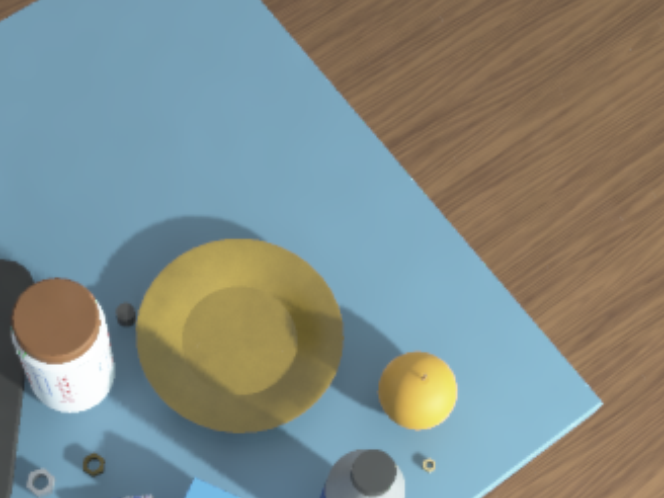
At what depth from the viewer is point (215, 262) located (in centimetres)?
104.0

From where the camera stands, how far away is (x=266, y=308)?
3.403 feet

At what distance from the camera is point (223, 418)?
38.69 inches

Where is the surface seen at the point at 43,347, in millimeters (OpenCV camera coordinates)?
(-205, 70, 876)

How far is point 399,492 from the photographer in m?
0.868

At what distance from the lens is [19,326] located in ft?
2.889

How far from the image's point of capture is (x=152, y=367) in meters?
0.992

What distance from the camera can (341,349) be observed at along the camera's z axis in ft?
3.319

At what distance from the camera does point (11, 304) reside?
1.011 metres

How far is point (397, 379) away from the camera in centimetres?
97.1
